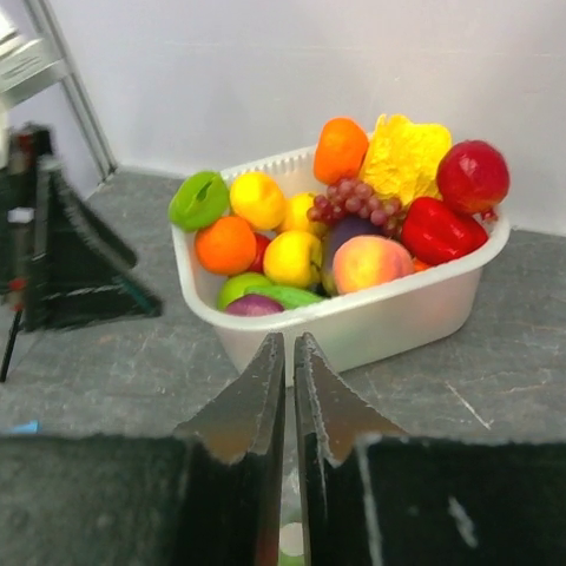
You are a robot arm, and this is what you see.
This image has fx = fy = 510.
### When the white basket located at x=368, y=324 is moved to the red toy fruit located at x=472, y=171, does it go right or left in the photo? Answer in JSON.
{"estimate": "right"}

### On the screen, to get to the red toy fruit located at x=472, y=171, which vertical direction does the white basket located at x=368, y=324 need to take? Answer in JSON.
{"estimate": "up"}

